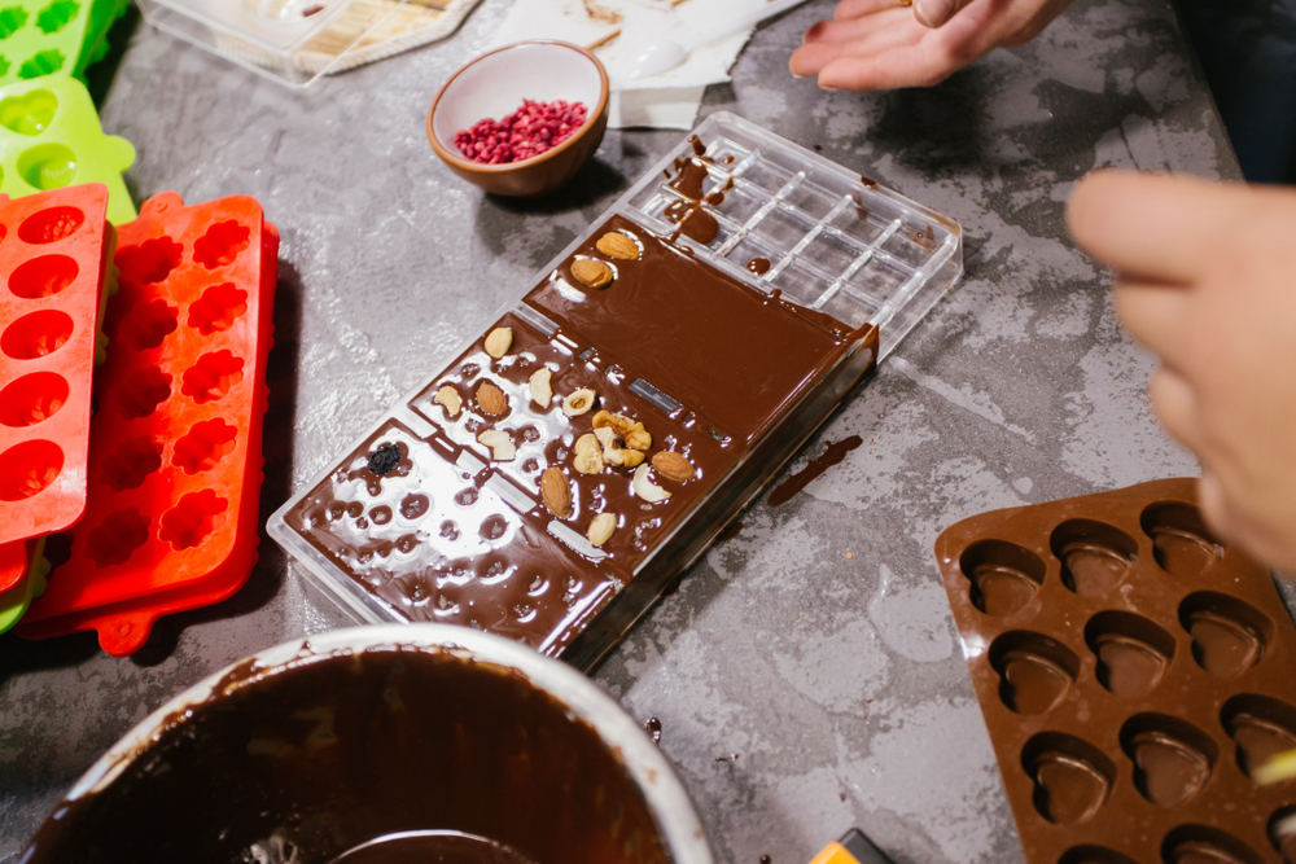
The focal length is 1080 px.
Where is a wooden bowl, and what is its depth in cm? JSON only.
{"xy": [506, 96], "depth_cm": 47.7}
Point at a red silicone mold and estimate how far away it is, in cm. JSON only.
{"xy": [174, 426], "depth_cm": 40.8}
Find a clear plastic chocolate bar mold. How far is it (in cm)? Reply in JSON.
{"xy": [626, 399], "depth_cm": 39.5}
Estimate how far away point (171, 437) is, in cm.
40.6
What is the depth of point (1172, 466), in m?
0.365
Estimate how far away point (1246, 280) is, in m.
0.228
